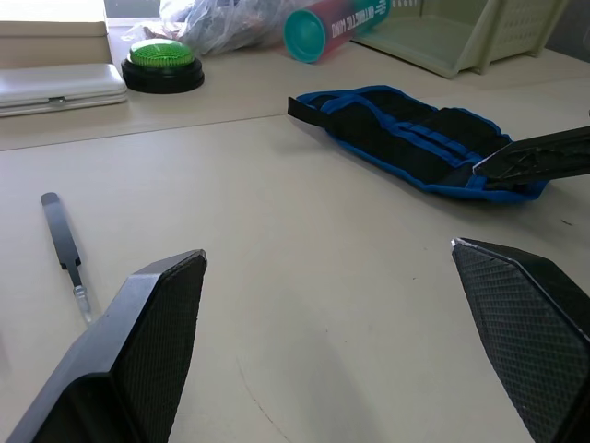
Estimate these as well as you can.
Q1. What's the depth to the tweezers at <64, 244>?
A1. 20 cm

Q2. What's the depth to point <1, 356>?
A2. 15 cm

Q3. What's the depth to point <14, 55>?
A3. 33 cm

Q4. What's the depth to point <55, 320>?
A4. 16 cm

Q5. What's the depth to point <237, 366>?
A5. 16 cm

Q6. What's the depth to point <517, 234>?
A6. 25 cm

